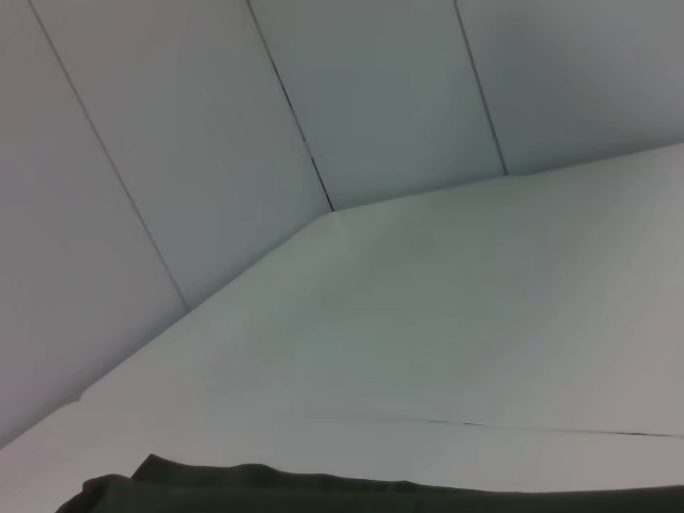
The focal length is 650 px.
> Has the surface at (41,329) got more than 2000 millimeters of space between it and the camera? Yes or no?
No.
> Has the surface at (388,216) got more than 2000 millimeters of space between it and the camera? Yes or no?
No.
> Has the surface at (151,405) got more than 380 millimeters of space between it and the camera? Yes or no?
Yes.
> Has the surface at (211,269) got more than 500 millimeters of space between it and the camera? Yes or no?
Yes.
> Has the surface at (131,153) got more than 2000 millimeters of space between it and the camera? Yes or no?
No.
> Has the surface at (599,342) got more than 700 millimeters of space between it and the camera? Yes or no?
No.
